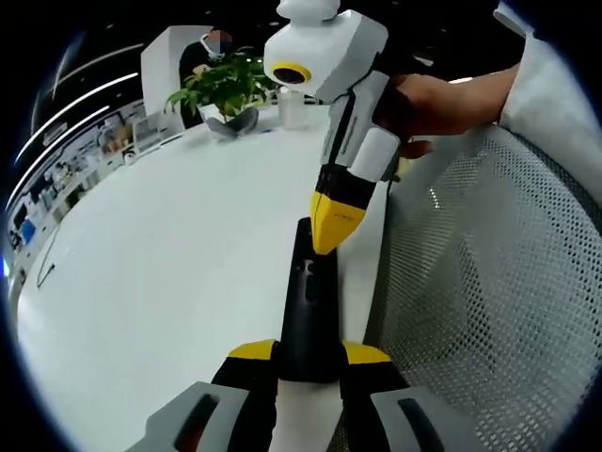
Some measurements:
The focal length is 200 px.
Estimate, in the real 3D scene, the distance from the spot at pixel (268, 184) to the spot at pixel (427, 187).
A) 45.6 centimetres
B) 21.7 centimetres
B)
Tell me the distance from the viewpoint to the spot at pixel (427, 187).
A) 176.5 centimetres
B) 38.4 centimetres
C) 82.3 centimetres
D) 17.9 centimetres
D)
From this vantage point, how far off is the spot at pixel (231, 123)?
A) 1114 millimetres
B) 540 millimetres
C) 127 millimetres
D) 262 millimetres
B)
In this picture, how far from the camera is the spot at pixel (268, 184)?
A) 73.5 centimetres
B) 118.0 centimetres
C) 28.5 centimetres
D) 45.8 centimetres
C)
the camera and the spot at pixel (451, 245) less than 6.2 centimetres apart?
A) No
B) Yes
A)
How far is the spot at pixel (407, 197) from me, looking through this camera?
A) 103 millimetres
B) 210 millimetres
B)
